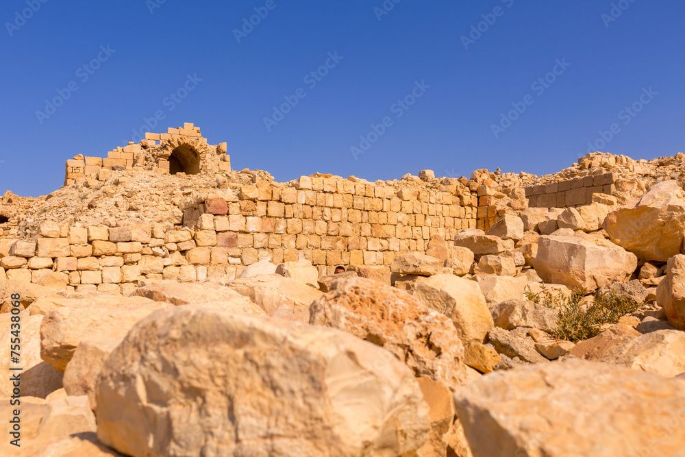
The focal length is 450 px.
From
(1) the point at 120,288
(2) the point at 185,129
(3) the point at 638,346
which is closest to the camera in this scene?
(3) the point at 638,346

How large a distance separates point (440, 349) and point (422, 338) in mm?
111

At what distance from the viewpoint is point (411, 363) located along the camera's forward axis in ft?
7.78

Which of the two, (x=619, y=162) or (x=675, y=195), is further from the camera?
(x=619, y=162)

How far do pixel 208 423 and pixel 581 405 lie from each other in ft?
3.73

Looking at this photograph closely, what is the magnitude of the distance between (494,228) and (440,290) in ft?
14.7

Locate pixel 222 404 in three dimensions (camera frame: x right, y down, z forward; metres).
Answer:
(-0.38, 0.56, 1.42)

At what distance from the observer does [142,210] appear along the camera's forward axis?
10703mm

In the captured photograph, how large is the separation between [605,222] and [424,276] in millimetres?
2631

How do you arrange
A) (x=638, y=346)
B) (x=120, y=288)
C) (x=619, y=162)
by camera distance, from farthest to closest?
(x=619, y=162)
(x=120, y=288)
(x=638, y=346)

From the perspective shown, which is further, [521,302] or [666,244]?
[666,244]

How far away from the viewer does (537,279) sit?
578 centimetres

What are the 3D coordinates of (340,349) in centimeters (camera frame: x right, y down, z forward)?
(-1, 39, 147)

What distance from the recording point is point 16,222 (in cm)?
1673

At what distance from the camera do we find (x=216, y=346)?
1.48 m

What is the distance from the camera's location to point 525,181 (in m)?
18.9

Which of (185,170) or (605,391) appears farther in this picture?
(185,170)

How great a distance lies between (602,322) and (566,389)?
10.6 feet

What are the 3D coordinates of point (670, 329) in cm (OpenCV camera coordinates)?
(222, 69, 305)

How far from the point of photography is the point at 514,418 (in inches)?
51.8

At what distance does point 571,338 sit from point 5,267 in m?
7.65

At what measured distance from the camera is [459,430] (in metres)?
2.09

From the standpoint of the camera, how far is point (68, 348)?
2.46 metres
